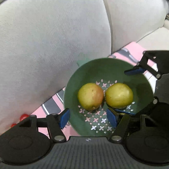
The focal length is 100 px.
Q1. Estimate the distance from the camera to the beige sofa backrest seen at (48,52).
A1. Approximately 18.2 centimeters.

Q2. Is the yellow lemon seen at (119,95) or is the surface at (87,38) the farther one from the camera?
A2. The surface at (87,38).

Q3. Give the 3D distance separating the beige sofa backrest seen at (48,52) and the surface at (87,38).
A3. Approximately 10.0 centimeters.

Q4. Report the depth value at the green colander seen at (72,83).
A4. Approximately 19.2 centimeters.

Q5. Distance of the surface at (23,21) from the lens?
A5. Approximately 12.1 centimeters.

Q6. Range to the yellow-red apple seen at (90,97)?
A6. Approximately 18.8 centimeters.

